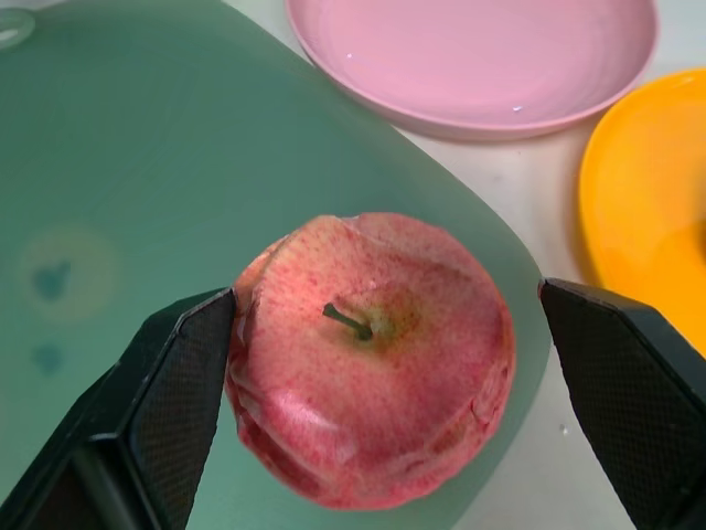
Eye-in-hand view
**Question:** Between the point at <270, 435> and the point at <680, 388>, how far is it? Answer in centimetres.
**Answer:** 7.0 cm

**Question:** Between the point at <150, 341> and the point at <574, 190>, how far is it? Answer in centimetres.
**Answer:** 20.2 cm

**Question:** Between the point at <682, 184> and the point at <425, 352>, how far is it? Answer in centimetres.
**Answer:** 19.2 cm

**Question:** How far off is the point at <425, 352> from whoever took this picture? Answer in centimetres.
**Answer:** 9.3 cm

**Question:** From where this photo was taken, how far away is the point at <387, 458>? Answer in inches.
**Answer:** 3.3 in

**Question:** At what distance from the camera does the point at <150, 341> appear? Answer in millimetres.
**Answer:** 69 mm

